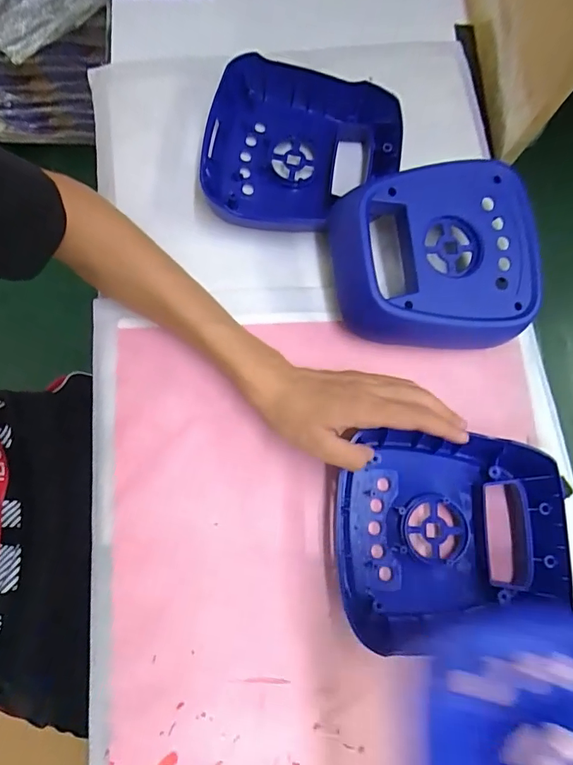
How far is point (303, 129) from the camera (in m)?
0.402
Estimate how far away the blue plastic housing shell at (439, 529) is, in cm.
36.0
